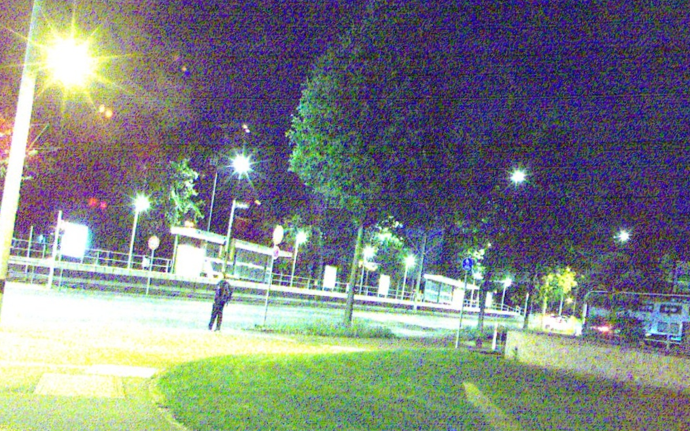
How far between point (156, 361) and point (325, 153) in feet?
49.6

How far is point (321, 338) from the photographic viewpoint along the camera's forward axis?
811 inches

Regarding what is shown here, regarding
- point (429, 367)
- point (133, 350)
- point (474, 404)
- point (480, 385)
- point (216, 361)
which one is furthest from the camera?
point (133, 350)

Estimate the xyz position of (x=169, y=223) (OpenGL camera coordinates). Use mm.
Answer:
(-14701, -680, -56254)

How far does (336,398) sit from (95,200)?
204ft

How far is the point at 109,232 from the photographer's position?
56.2 m

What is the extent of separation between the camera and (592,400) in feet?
21.1

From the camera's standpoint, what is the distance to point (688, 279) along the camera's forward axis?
59375 mm

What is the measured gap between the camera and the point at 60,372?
8552mm

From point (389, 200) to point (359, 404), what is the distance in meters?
17.1

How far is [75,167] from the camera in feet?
234

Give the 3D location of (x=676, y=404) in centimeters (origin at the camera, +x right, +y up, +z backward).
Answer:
(323, -177, -642)

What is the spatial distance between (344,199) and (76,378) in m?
16.6

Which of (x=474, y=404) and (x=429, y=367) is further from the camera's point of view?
(x=429, y=367)

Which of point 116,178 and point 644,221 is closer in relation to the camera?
point 116,178

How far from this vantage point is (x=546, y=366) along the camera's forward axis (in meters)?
8.11

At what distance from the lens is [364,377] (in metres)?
7.67

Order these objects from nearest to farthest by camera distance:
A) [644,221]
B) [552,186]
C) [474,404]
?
[474,404], [552,186], [644,221]

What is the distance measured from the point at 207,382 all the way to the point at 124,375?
54.4 inches

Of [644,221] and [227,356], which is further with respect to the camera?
[644,221]

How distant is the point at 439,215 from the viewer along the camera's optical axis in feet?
85.3

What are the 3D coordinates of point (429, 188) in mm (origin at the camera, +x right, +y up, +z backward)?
(2937, 871, -23695)

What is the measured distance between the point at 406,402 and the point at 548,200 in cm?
3128
